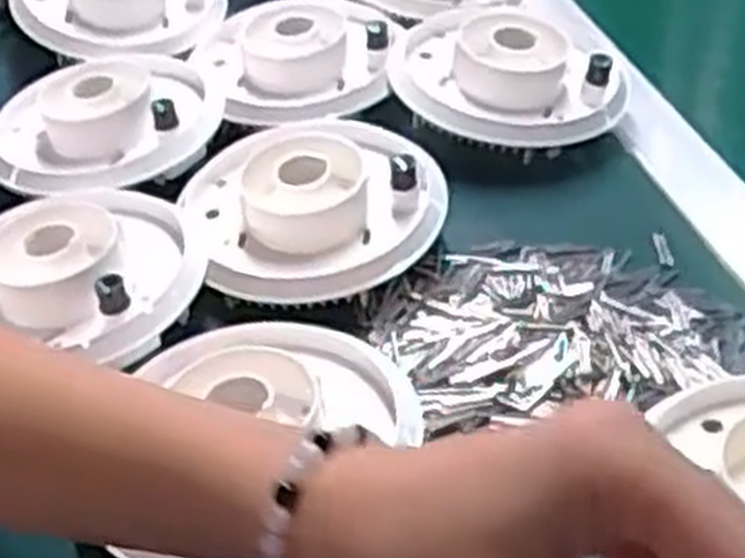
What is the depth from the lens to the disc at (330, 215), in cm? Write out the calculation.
Opposite edges: (177, 203), (449, 203)
Actual span across the line of sight ≈ 12.4 cm
Span in the image = 449 − 177 = 272 px
Focal length ≈ 1080 px
Depth = focal length × actual span ÷ span in the image = 1080 × 12.4 ÷ 272 = 49.2 cm
